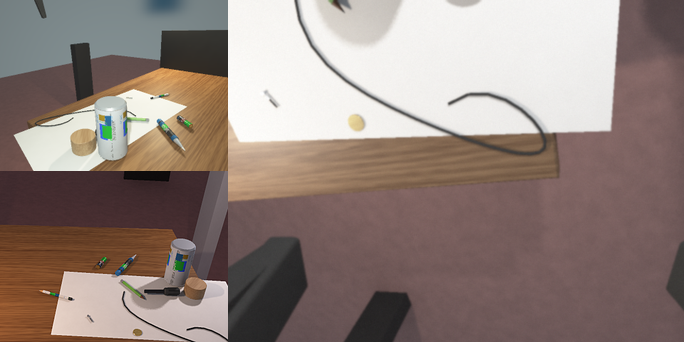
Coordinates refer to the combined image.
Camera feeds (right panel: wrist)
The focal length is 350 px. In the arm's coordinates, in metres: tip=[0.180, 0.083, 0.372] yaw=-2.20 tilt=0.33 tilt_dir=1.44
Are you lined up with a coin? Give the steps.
Coin: at (355, 123)
Spot straight below the gripper: (550, 55)
Error right in the image ≈ -0.210 m
Error up in the image ≈ -0.094 m
Image right, in the arm's axes = (cos(yaw), sin(yaw)) = (cos(-2.20), sin(-2.20)) = (-0.589, -0.808)
Image up, in the arm's axes = (-sin(yaw), cos(yaw)) = (0.808, -0.589)
Move = error right × image right + error up × image up = -0.210 × (-0.589, -0.808) + (-0.094) × (0.808, -0.589) = (0.048, 0.225) m
Target = tip + move = (0.180, 0.083) + (0.048, 0.225) = (0.228, 0.308) m
Distance to move = √(0.048² + 0.225²) = 0.230 m
Lined up (within 0.02 m)? 0.230 ≥ 0.02, so no
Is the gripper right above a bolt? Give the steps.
Bolt: at (269, 98)
Spot straight below the gripper: (550, 55)
Error right in the image ≈ -0.326 m
Error up in the image ≈ -0.077 m
Image right, in the arm's axes = (cos(yaw), sin(yaw)) = (cos(-2.20), sin(-2.20)) = (-0.589, -0.808)
Image up, in the arm's axes = (-sin(yaw), cos(yaw)) = (0.808, -0.589)
Move = error right × image right + error up × image up = -0.326 × (-0.589, -0.808) + (-0.077) × (0.808, -0.589) = (0.130, 0.309) m
Target = tip + move = (0.180, 0.083) + (0.130, 0.309) = (0.310, 0.392) m
Distance to move = √(0.130² + 0.309²) = 0.335 m
Lined up (within 0.02 m)? 0.335 ≥ 0.02, so no
